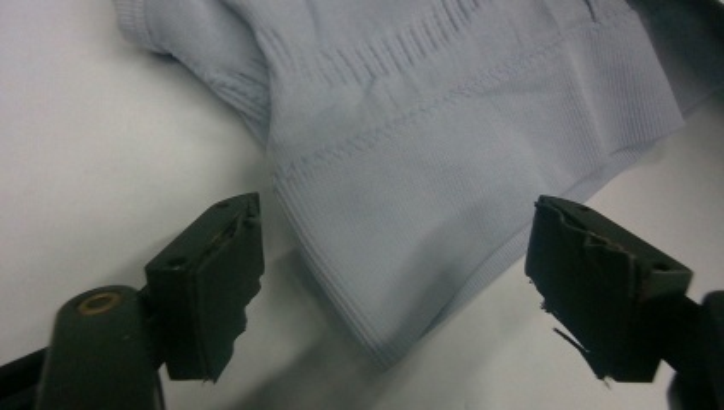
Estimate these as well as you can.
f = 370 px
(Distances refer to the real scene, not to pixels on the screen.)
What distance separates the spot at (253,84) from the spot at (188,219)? 1.9in
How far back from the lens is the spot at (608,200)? 6.2in
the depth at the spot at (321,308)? 4.5in
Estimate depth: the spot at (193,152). 4.9in
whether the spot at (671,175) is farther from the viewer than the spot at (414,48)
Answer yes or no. yes
